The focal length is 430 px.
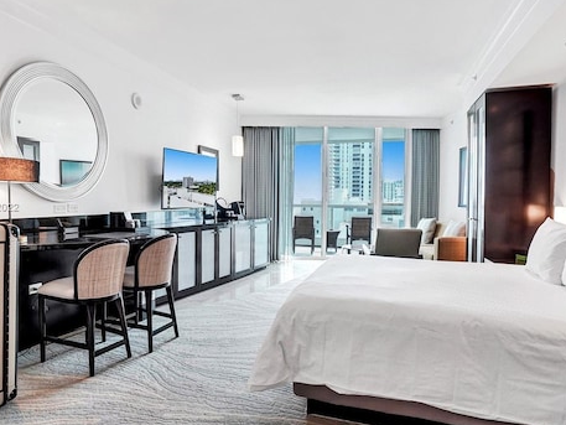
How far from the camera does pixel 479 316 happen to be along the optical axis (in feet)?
6.60

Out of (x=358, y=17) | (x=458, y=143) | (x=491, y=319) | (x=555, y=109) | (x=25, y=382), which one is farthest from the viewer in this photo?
(x=458, y=143)

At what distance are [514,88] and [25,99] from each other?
443 centimetres

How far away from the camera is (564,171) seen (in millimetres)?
4023

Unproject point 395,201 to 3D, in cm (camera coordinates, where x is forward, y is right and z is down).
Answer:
(800, 204, -20)

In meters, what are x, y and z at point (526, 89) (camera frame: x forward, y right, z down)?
(4.37, 2.38, -1.20)

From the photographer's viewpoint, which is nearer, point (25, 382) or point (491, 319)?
point (491, 319)

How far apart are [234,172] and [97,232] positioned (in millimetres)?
3759

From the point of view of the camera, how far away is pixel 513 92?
4.41m

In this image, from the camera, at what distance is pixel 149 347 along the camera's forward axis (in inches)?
124

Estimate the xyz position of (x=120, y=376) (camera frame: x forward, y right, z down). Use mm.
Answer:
(2700, -1039, 1044)

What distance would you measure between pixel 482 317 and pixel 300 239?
6114mm

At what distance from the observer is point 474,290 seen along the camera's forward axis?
2526mm

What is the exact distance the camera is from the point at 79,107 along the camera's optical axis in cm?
373

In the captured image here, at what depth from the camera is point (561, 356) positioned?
185 centimetres

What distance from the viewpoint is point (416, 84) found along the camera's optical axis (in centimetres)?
557

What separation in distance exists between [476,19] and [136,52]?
3.12 metres

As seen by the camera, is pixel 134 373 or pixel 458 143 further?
pixel 458 143

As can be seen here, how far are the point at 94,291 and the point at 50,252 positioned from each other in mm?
832

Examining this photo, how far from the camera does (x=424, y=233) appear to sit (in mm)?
6599

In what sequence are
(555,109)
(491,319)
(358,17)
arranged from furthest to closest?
(555,109), (358,17), (491,319)

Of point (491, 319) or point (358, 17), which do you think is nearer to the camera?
point (491, 319)

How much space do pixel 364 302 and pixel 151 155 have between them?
3462 mm
